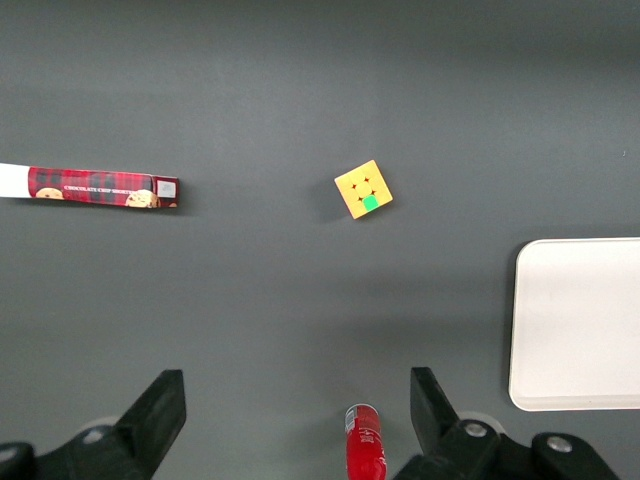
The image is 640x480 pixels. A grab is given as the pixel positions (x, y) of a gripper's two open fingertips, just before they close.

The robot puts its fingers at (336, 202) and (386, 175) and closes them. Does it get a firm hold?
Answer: Yes

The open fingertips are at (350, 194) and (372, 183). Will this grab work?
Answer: No

